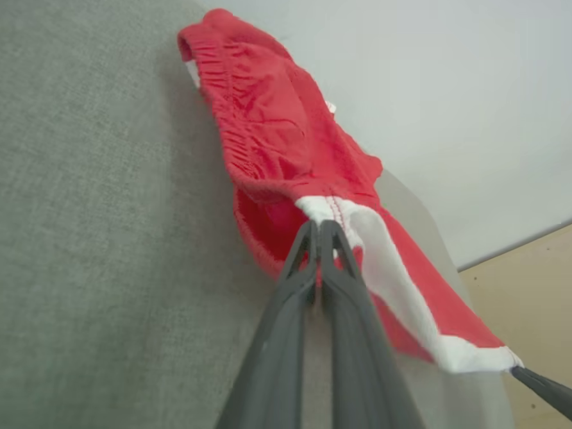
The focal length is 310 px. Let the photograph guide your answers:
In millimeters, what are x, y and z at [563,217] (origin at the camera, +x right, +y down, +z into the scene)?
(1023, 8, 1037)

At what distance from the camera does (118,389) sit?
12.3 cm

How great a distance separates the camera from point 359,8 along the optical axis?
501 millimetres

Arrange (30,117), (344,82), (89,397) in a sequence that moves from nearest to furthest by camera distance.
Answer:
(89,397) < (30,117) < (344,82)

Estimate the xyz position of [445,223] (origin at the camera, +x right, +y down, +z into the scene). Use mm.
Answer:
(524, 29, 978)

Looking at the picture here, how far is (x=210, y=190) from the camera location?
210 mm

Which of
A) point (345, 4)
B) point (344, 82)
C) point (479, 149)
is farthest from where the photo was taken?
point (479, 149)

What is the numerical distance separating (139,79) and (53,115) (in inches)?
2.90

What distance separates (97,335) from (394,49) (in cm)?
61.8

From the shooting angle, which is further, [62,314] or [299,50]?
[299,50]

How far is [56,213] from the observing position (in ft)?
0.441

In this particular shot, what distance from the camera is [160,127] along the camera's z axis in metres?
0.205

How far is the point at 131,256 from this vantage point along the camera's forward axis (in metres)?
0.150

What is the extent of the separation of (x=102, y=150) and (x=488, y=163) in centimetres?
90.7

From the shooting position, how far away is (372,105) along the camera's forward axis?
63.5 centimetres

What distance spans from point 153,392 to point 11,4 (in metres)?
0.208

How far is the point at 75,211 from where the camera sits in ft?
0.462

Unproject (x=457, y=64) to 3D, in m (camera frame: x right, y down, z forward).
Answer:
(0.337, -0.297, 0.584)

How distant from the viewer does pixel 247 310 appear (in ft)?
0.607

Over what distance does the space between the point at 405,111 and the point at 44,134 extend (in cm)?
65.4

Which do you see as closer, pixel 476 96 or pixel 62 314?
pixel 62 314

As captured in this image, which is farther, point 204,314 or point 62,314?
point 204,314

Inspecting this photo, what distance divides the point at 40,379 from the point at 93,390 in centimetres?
1.8
